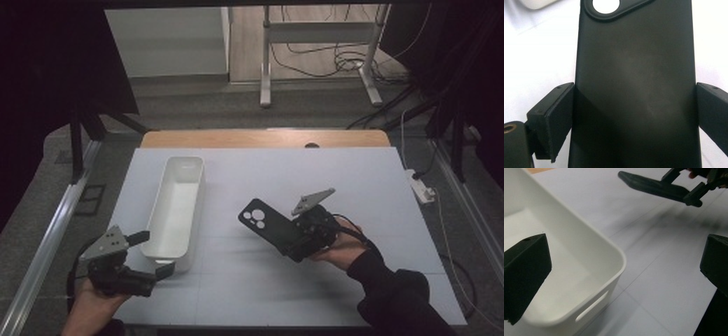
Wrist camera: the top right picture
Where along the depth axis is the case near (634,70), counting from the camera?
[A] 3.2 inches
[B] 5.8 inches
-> A
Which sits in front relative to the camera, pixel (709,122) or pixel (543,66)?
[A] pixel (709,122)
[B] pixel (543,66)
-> A
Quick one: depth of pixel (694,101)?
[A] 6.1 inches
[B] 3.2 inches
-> B
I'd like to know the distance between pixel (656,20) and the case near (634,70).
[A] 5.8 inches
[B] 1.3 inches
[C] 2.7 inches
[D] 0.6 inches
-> B
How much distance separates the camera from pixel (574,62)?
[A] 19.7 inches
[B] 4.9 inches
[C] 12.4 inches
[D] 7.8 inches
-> D
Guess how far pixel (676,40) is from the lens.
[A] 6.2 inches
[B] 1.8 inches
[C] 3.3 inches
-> C
